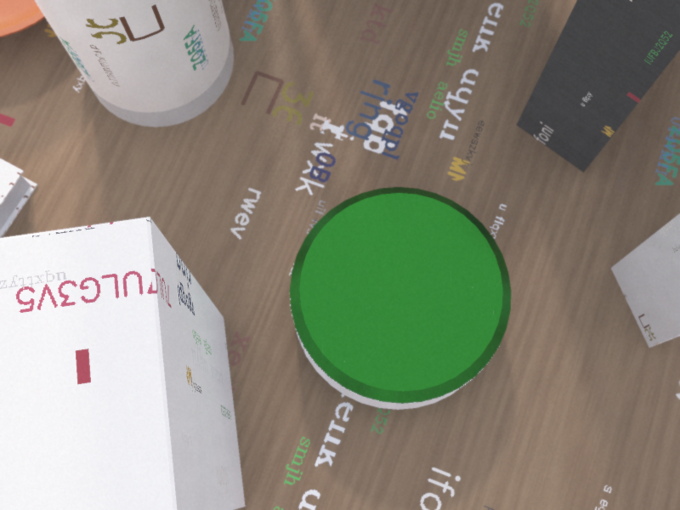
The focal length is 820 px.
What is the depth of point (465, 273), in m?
0.310
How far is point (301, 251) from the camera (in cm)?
31.6
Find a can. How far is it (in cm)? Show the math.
Pixel: (399, 297)
Edges: (351, 198), (449, 395)
Span in pixels = √((449 − 351)² + (395 − 198)²) = 220 px
True span ≈ 8.4 cm
Distance from the camera = focal length × true span / span in pixels = 820 × 8.4 / 220 = 31.3 cm
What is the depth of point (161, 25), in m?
0.293
